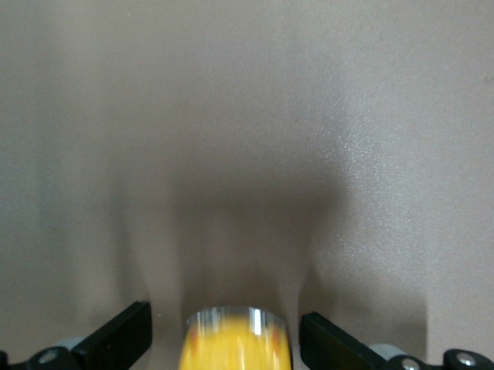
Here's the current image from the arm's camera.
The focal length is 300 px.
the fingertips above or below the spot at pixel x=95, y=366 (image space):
above
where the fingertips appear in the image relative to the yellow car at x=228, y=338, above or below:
above
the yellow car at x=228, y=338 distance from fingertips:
5.3 cm
